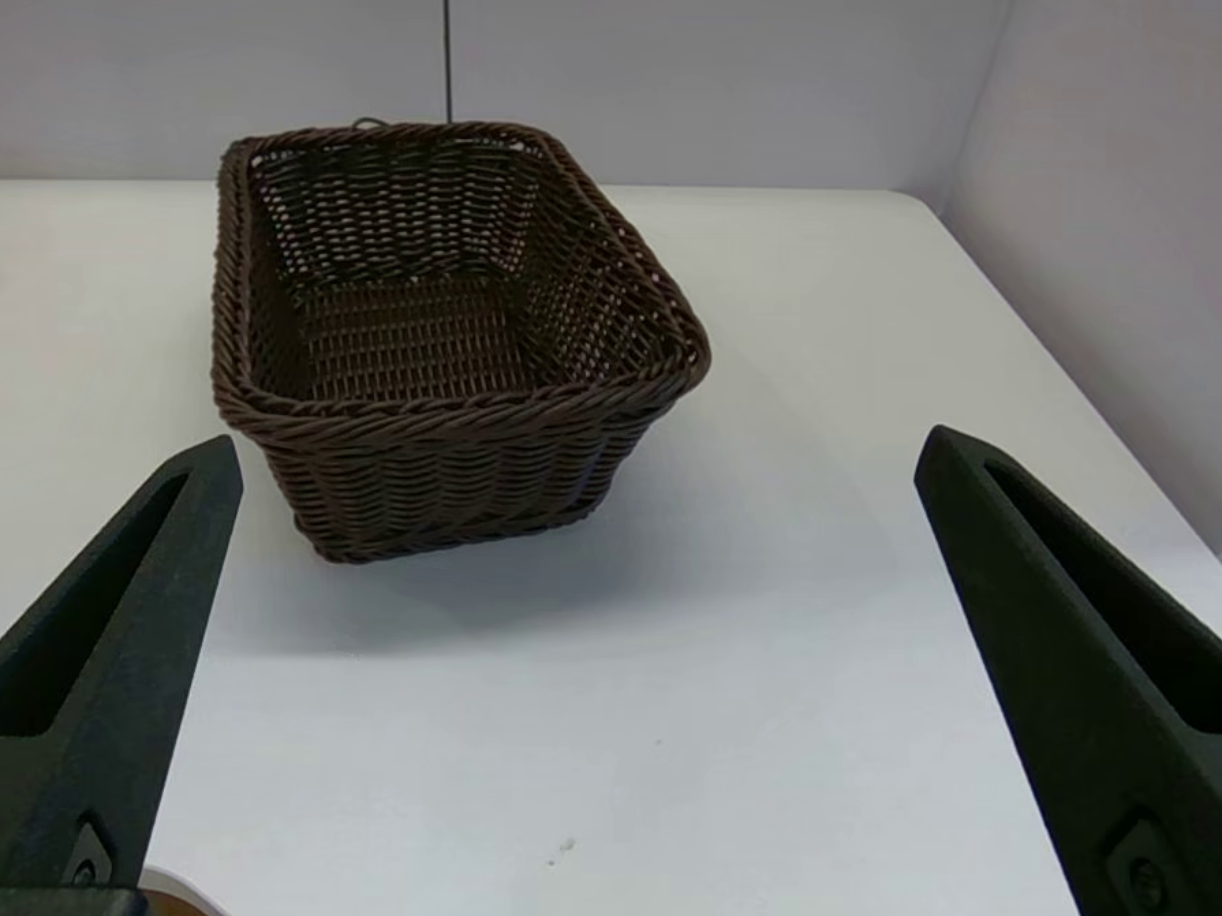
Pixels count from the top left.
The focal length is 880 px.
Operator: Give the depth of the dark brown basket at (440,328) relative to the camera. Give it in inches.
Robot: The depth is 21.2 inches.
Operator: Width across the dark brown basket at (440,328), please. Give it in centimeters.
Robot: Looks like 20.0 centimeters.
